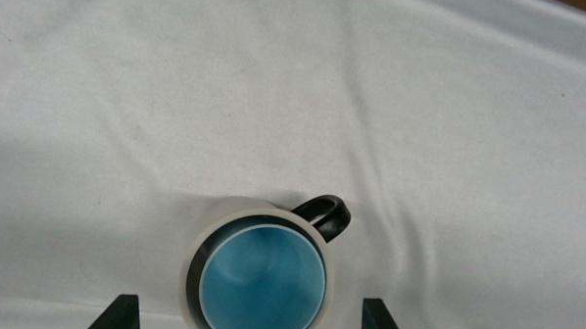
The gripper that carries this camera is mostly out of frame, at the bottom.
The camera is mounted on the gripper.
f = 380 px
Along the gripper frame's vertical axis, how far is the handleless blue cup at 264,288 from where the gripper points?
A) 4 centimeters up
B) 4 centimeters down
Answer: B
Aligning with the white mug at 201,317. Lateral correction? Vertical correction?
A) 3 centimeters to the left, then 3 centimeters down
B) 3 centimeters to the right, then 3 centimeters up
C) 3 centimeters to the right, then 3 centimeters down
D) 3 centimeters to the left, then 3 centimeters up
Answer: A
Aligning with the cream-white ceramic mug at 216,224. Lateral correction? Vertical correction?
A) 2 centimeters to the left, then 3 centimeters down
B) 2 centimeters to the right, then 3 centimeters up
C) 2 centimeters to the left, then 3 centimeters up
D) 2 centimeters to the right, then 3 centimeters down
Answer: C
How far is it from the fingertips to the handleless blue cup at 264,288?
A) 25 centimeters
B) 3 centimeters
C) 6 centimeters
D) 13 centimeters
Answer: D
